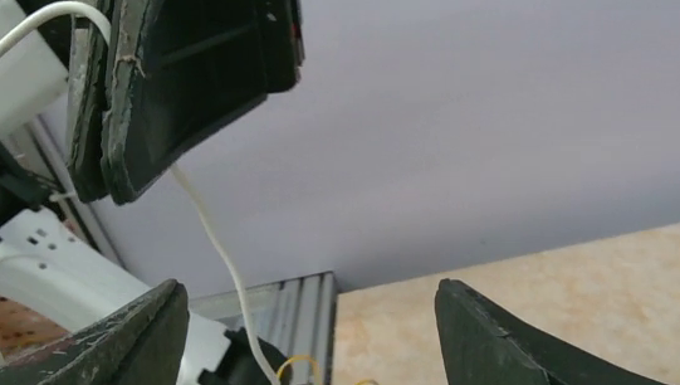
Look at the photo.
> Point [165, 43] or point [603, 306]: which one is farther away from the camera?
point [603, 306]
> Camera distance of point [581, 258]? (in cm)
~64.4 cm
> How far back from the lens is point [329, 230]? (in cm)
~73.8 cm
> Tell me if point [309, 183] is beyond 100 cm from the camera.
no
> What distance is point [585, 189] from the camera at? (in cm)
~69.0 cm
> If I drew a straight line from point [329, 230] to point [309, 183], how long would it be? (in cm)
~7.6 cm
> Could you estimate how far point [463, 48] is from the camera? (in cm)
~62.1 cm
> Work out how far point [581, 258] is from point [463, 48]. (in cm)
~28.2 cm
